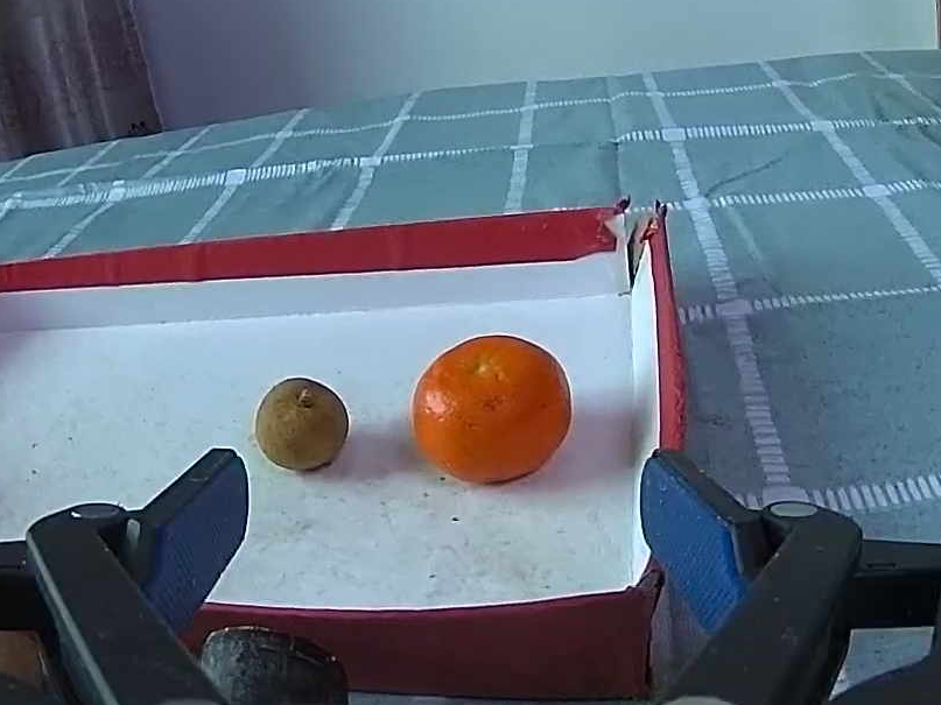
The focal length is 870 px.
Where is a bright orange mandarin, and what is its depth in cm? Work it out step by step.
Location: (490, 414)
Edge pixels: (412, 409), (570, 409)
Apparent size = 570 − 412 = 158 px
Real size ≈ 4.4 cm
Distance = focal length × real size ÷ apparent size = 870 × 4.4 ÷ 158 = 24.2 cm
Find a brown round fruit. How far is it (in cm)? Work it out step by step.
Location: (302, 424)
Edge pixels: (260, 404), (342, 446)
Apparent size = √((342 − 260)² + (446 − 404)²) = 92 px
Real size ≈ 2.8 cm
Distance = focal length × real size ÷ apparent size = 870 × 2.8 ÷ 92 = 26.5 cm
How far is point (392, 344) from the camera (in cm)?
32.1
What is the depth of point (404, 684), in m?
0.174
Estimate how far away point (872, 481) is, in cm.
21.3
